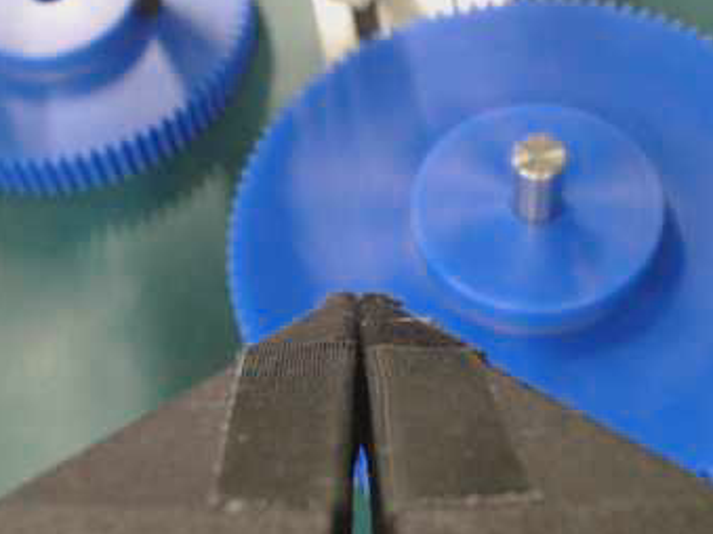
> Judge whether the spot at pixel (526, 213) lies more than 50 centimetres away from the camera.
No.
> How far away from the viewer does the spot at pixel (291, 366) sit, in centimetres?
13 centimetres.
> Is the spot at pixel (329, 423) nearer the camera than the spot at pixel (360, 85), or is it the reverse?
The spot at pixel (329, 423).
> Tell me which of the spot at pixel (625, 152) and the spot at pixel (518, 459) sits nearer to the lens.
The spot at pixel (518, 459).
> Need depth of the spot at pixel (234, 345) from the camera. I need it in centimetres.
38 centimetres.
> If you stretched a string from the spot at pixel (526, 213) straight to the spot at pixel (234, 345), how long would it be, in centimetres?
10 centimetres.
